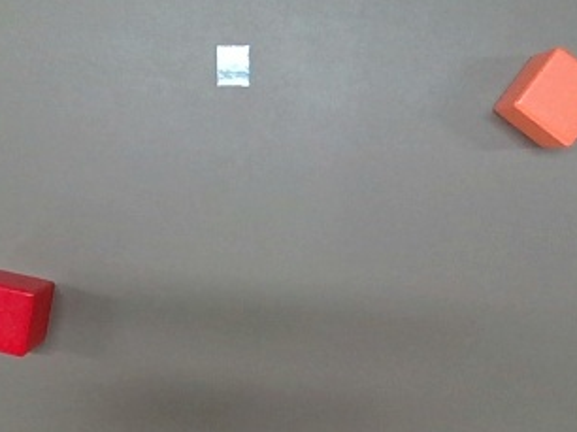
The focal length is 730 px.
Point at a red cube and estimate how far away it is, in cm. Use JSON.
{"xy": [6, 312], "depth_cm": 52.7}
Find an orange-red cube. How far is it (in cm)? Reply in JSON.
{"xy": [555, 97], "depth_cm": 49.2}
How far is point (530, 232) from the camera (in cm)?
55.4
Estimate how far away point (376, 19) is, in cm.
53.4
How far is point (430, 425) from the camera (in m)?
0.58
